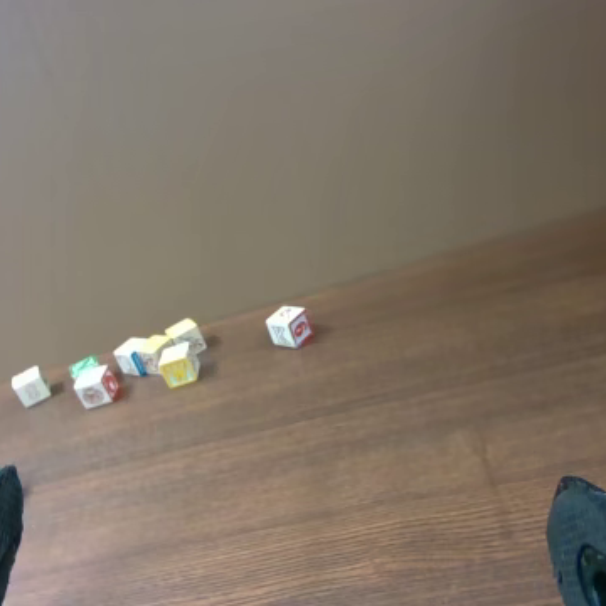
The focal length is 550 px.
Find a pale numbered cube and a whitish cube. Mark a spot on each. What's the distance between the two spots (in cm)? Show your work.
Pale numbered cube: at (95, 384), depth ≈ 54.7 cm
Whitish cube: at (184, 330), depth ≈ 58.4 cm
Gap across the image ≈ 9.8 cm
Depth gap = 58.4 - 54.7 = 3.7 cm
Total distance = √(gap across the image² + depth gap²) = √(9.8² + 3.7²) = 10.5 cm
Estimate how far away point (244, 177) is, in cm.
59.4
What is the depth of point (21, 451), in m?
0.522
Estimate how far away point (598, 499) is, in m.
0.081
